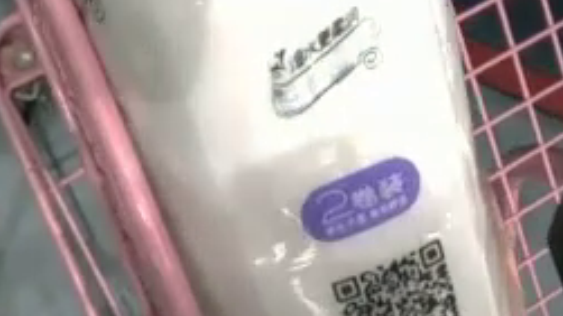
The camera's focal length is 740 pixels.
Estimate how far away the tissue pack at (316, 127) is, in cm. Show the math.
Real size ≈ 6.7 cm
Endpoints: (158, 194), (460, 68)
Size in pixels = √((460 − 158)² + (194 − 68)²) = 327 px
Depth = focal length × real size / size in pixels = 740 × 6.7 / 327 = 15.2 cm
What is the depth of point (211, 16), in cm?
13.6
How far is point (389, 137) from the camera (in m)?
0.148
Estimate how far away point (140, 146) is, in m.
0.160
